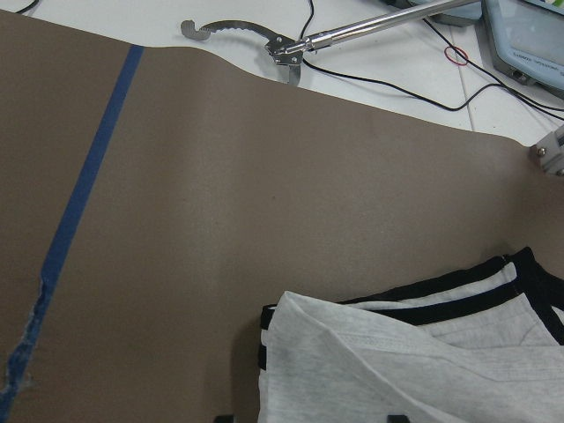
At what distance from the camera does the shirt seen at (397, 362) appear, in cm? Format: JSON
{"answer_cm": 23.8}
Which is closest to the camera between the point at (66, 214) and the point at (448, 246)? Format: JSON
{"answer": "point at (66, 214)"}
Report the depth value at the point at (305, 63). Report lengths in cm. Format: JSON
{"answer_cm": 53.5}
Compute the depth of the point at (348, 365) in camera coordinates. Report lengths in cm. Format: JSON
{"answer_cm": 23.1}
